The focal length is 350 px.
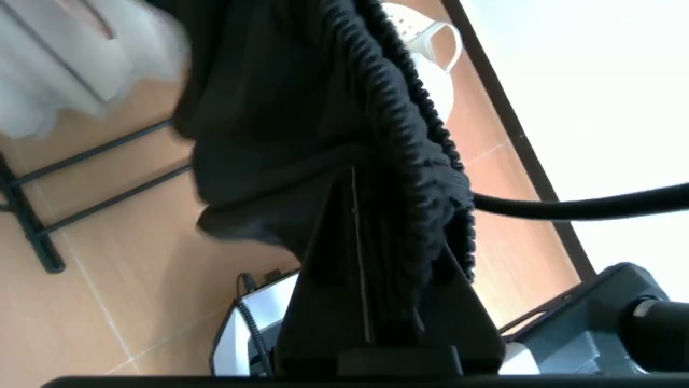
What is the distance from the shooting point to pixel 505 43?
141.3 cm

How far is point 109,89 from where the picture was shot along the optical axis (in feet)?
3.566

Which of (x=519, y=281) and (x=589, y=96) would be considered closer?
(x=589, y=96)

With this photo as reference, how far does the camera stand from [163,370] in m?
1.053

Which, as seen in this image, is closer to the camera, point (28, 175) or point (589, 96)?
point (28, 175)

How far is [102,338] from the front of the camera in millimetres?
1027

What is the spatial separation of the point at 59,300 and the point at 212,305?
42.3cm

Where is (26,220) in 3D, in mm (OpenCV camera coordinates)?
(-895, 77, 1003)

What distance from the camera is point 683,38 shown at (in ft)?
3.113

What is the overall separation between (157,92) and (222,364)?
891 millimetres

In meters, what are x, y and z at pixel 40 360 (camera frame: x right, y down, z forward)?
(-0.834, 0.467, 0.979)

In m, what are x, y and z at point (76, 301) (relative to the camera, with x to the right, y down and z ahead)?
(-0.770, 0.316, 1.027)

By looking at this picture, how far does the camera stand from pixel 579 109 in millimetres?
1277

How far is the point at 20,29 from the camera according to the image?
0.706 m

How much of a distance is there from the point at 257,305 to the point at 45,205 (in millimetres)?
724

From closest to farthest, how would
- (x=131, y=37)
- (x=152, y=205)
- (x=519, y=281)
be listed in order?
(x=131, y=37), (x=152, y=205), (x=519, y=281)

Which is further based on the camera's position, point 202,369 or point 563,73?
point 563,73

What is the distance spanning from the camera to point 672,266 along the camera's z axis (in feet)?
4.107

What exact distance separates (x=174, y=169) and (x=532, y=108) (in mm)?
1393

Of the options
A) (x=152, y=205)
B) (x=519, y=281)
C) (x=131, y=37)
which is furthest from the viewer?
(x=519, y=281)

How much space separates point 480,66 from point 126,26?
4.478 feet

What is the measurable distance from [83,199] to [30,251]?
7.70 inches

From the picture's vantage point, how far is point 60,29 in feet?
2.546
